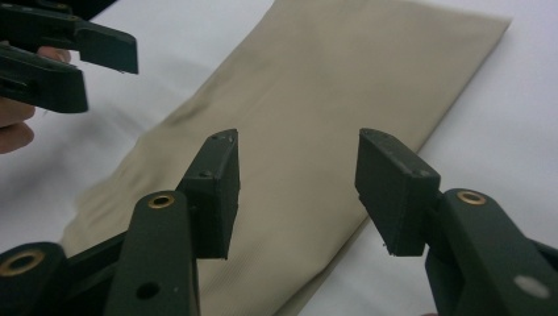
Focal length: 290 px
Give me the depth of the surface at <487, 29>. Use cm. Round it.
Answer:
20 cm
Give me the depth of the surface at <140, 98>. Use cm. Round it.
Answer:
27 cm
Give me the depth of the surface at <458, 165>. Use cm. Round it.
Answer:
15 cm
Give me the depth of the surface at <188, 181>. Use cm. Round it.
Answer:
8 cm
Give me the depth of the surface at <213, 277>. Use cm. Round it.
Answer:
15 cm
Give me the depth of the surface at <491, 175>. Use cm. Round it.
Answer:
14 cm
